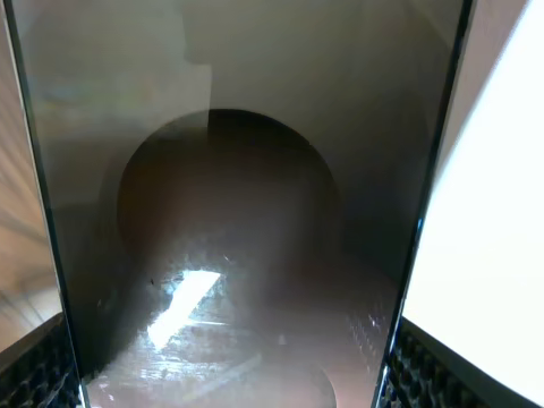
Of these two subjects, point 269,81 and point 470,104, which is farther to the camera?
point 470,104

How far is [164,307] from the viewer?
0.283 ft

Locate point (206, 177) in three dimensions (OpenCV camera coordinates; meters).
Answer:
(-0.014, -0.006, 0.076)

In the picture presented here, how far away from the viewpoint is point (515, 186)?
1.738ft

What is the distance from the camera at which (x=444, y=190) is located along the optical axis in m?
0.660

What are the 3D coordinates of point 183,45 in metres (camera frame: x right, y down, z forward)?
(-0.017, -0.029, 0.067)

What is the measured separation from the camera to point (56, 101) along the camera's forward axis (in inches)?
2.68

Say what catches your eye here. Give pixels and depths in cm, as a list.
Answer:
- phone (237, 204): 7.8 cm

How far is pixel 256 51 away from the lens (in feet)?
0.225

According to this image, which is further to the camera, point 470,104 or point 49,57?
point 470,104

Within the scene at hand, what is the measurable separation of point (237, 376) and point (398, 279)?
47mm

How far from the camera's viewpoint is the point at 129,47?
6.6cm

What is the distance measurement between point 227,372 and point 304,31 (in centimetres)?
8.1

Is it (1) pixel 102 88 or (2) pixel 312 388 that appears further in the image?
(2) pixel 312 388

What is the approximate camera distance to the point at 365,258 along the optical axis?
83 millimetres

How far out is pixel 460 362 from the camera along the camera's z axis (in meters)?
0.071

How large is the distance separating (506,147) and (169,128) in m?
0.556
